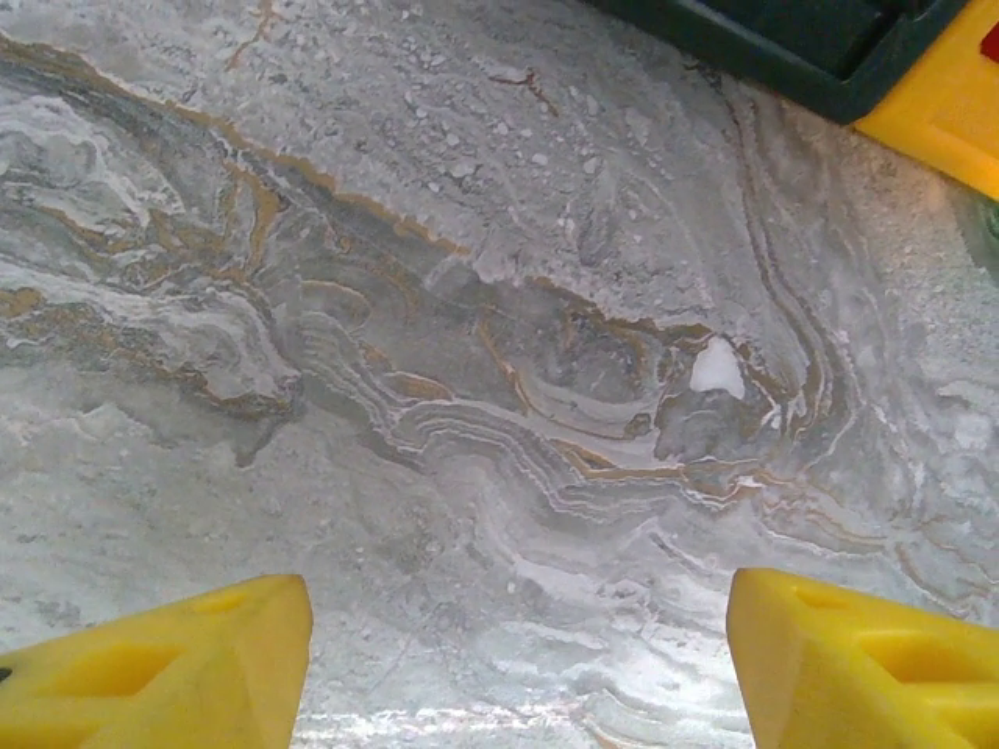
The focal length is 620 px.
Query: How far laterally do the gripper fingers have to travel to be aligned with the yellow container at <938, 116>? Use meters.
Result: Should be 0.119 m right.
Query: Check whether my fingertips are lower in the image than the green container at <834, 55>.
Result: Yes.
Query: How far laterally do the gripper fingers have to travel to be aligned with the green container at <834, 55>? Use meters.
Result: Should be 0.082 m right.
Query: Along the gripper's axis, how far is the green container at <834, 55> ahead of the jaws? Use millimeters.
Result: Around 110 mm to go.
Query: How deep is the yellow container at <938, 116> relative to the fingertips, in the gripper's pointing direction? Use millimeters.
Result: Around 118 mm to go.
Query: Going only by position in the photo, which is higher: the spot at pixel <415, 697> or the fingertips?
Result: In the photo, the fingertips appear higher than the spot at pixel <415, 697>.
